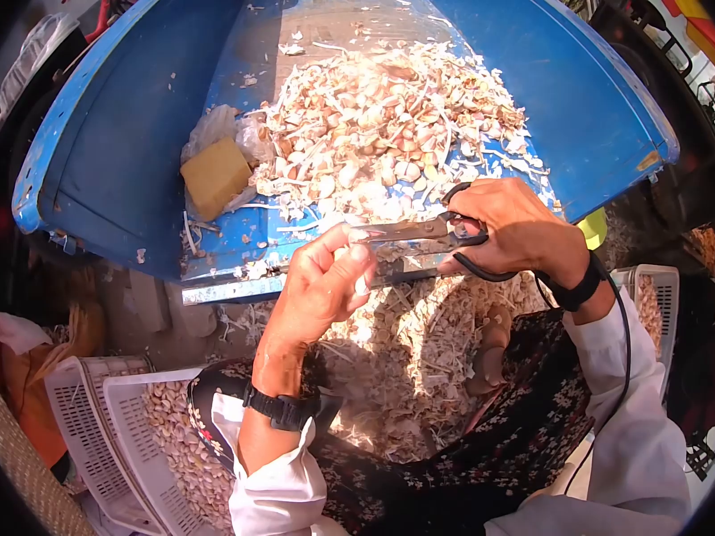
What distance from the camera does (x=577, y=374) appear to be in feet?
0.80

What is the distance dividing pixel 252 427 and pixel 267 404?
0.03m

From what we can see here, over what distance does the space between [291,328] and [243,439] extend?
0.434 feet

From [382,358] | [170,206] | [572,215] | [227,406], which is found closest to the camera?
[227,406]

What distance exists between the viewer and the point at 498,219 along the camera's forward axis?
0.21m

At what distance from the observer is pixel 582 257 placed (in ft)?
0.62

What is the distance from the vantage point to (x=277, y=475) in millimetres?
197

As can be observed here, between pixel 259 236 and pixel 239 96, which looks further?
pixel 239 96

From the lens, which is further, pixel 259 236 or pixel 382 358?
pixel 382 358

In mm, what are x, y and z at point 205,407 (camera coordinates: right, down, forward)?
(-167, 154, 239)

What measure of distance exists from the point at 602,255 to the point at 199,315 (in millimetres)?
1351

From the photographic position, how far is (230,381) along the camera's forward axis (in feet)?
0.91

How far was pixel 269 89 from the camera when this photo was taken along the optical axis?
1.325ft

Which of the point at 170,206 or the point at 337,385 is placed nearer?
the point at 170,206

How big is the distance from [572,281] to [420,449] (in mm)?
674

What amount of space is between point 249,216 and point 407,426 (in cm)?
57.6

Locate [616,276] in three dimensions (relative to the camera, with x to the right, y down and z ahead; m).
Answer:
(0.674, 0.034, 0.475)

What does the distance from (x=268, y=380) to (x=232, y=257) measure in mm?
170

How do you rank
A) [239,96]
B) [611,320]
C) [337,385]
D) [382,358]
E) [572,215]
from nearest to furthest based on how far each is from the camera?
1. [611,320]
2. [572,215]
3. [239,96]
4. [382,358]
5. [337,385]

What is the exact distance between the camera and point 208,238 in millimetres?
331

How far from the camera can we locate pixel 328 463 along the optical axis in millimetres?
285

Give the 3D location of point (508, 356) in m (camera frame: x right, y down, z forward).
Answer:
(0.295, 0.178, 0.461)

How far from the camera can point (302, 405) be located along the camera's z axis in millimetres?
248
